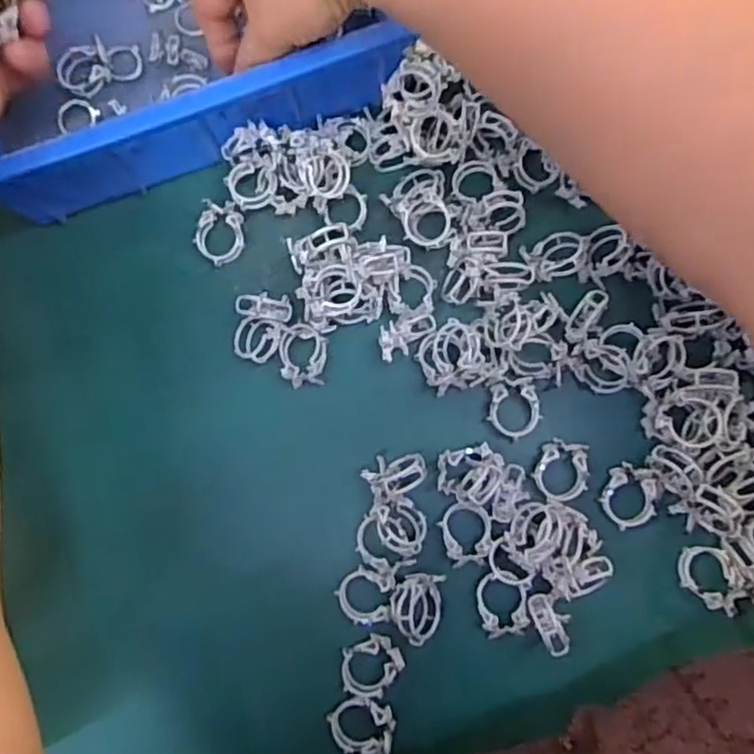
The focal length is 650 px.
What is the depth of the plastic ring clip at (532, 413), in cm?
33.2
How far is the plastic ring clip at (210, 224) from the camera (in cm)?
34.9
